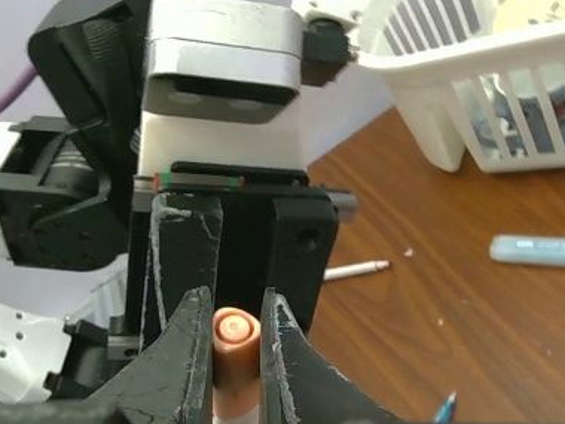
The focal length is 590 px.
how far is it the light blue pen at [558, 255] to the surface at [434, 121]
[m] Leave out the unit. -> 0.155
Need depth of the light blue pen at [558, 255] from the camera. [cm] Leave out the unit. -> 46.0
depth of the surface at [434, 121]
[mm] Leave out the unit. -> 534
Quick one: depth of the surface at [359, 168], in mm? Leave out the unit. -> 676
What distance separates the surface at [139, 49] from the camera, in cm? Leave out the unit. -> 23.6
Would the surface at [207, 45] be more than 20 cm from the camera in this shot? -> No.
